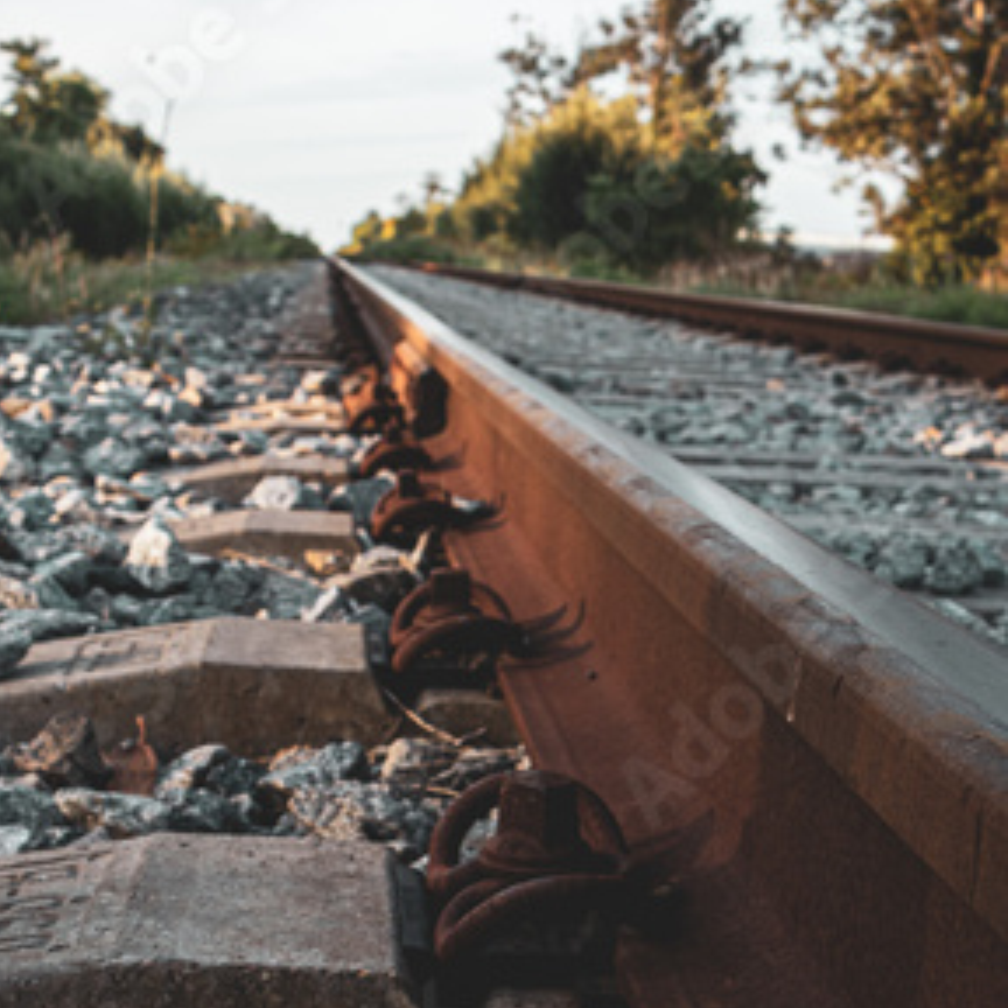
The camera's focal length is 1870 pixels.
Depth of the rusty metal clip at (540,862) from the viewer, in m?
I'd say 0.916m.
